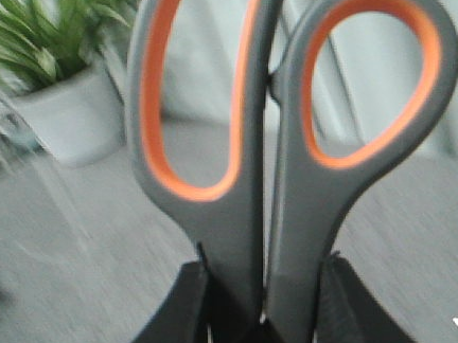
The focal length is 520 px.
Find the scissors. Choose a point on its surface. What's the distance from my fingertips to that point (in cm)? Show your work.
Where the fingertips would meet: at (270, 300), depth ≈ 11.7 cm
Scissors: at (318, 185), depth ≈ 11.8 cm
Forward = object depth - fingertip depth = 11.8 - 11.7 = 0.1 cm
Right of the fingertips ≈ 1.1 cm
Down from the fingertips ≈ -2.6 cm
Straight-line distance = √(forward² + right² + down²) = √(0.1² + 1.1² + (-2.6)²) = 2.8 cm
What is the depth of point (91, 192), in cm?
79.8
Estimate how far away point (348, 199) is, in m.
0.119
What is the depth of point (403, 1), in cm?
12.1
